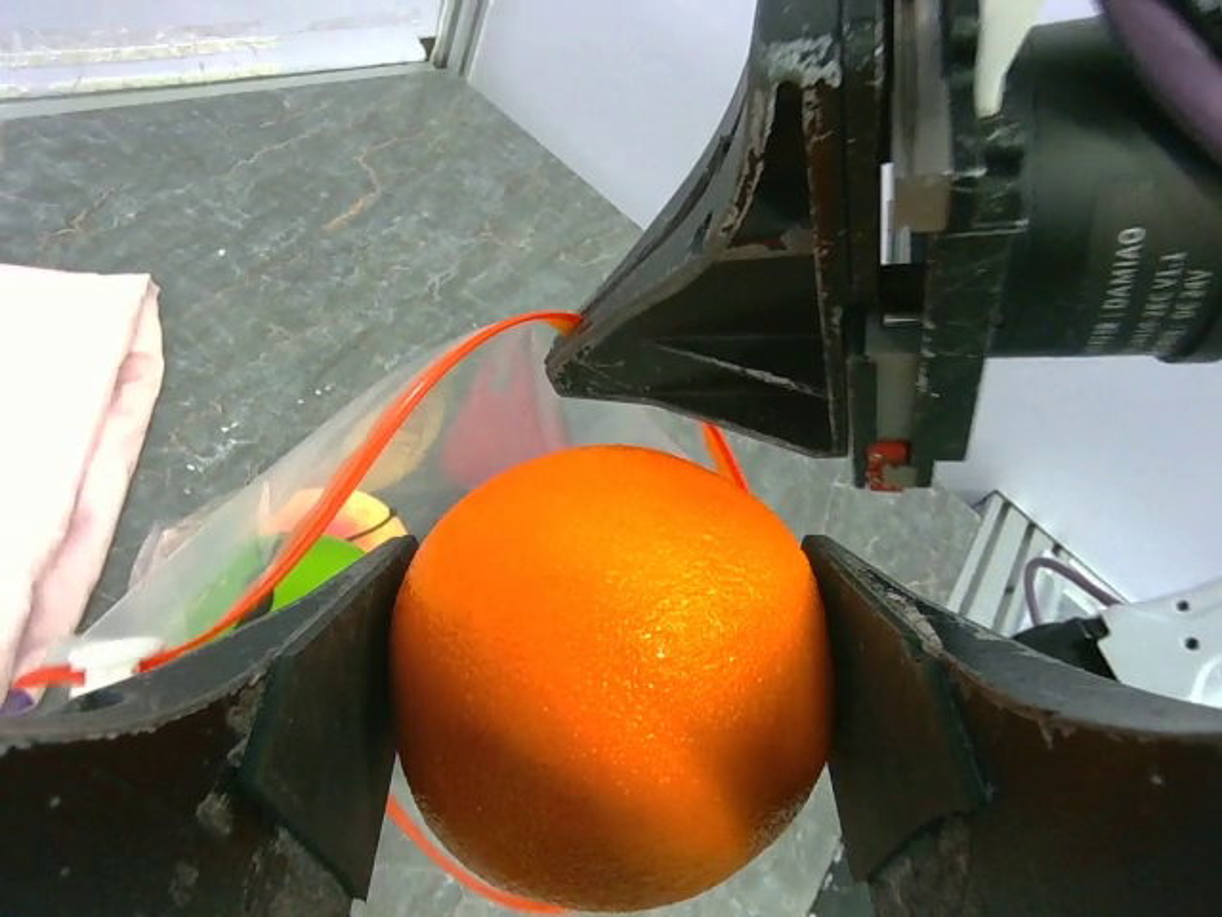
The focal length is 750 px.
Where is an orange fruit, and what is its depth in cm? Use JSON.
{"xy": [608, 644], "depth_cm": 10.0}
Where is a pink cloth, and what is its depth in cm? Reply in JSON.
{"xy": [83, 363], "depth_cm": 37.8}
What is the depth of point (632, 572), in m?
0.11
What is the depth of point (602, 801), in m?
0.10
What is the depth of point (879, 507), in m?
0.62
